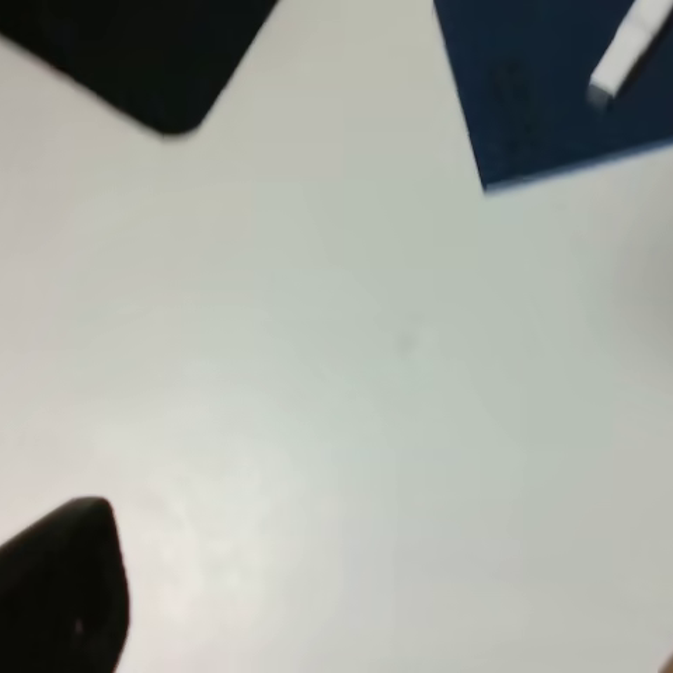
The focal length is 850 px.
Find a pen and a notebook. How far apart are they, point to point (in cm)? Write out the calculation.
Pen: at (633, 49), depth ~ 39.5 cm
Notebook: at (659, 69), depth ~ 40.1 cm
Offset across the image ~ 1.6 cm
Depth offset = 40.1 - 39.5 = 0.6 cm
Distance = sqrt(offset across the image**2 + depth offset**2) = sqrt(1.6**2 + 0.6**2) = 1.7 cm
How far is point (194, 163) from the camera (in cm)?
41.8
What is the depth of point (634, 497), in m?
0.403
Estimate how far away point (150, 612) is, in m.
0.413
